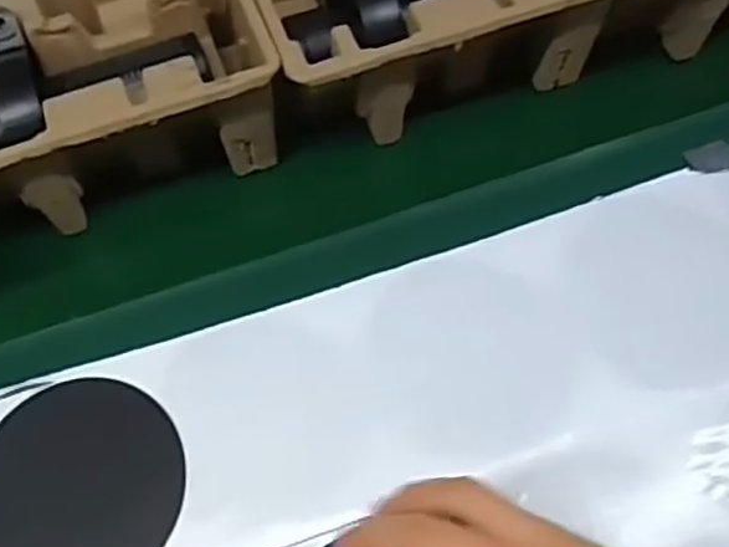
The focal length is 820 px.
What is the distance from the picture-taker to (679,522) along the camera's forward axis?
0.342 meters

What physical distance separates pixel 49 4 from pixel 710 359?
1.454 feet

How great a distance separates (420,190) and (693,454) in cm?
29.9

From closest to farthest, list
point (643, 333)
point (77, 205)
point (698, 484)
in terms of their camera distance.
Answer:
point (698, 484), point (643, 333), point (77, 205)

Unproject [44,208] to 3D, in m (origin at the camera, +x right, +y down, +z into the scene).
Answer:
(-0.204, -0.042, 0.508)

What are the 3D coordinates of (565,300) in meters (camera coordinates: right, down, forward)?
(0.094, 0.012, 0.390)

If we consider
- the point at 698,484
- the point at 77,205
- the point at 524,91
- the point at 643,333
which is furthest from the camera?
the point at 524,91

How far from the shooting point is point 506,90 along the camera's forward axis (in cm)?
59.1

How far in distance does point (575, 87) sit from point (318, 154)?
192mm

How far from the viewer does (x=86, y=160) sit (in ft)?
1.743

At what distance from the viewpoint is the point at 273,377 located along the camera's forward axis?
0.379 meters

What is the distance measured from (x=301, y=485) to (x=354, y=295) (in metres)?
0.092

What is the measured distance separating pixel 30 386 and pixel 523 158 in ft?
1.250

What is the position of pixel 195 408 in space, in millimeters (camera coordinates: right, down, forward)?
(-77, 61, 370)

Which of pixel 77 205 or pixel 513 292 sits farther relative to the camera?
pixel 77 205

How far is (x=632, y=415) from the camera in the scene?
0.366m

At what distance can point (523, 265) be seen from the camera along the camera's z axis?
0.397 metres

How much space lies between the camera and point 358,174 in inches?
23.00

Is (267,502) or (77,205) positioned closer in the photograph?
(267,502)

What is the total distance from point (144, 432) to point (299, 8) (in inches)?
12.73

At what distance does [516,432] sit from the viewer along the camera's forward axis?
0.365m

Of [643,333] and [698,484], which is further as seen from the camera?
[643,333]

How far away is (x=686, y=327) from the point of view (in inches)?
15.03
